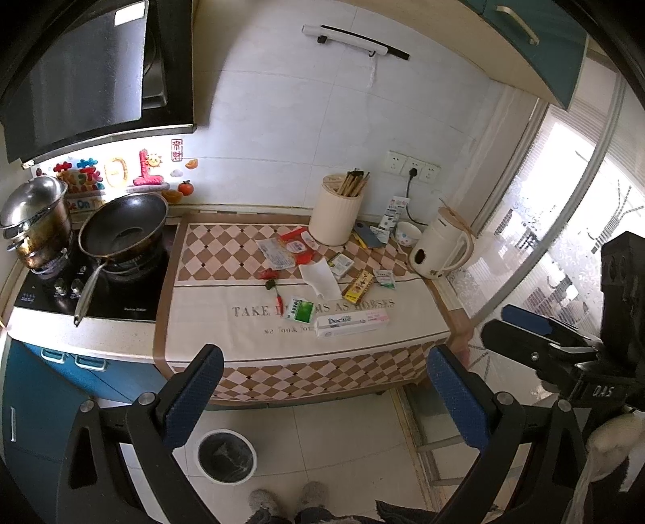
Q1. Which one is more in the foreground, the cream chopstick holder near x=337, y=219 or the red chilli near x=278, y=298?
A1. the red chilli

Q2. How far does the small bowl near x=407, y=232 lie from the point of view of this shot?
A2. 95.7 cm

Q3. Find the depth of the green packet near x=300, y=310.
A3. 64.8 cm

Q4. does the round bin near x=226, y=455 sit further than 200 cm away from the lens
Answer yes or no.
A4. no

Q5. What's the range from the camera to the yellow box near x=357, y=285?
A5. 73.7 cm

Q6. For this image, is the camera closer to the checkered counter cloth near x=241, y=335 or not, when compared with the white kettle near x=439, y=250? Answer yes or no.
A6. yes

